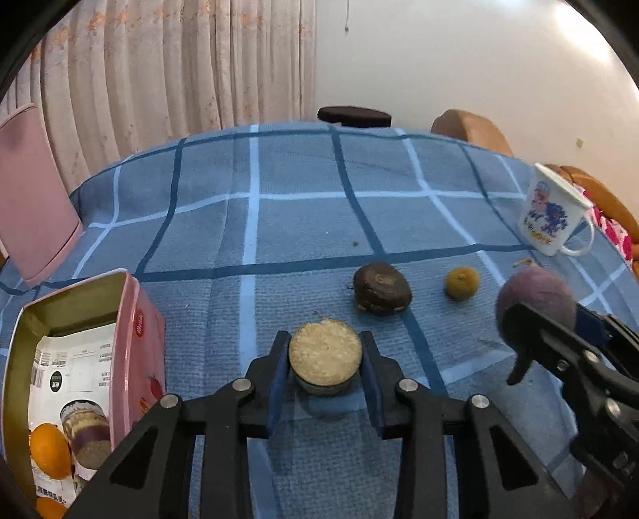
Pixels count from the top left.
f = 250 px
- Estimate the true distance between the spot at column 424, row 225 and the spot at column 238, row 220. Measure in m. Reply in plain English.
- The distance from the spot at column 424, row 225 to the spot at column 238, row 220 is 0.182 meters.
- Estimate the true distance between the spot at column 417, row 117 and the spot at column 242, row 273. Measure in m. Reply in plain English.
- The distance from the spot at column 417, row 117 to the spot at column 242, row 273 is 2.459 meters.
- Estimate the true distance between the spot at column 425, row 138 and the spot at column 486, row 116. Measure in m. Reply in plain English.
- The distance from the spot at column 425, row 138 to the spot at column 486, row 116 is 2.259 meters.
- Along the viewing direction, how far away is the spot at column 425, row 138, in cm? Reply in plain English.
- The range from the camera to the spot at column 425, row 138 is 29.8 centimeters.
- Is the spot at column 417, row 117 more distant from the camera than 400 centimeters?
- no
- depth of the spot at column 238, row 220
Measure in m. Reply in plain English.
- The spot at column 238, row 220 sits 0.217 meters from the camera.
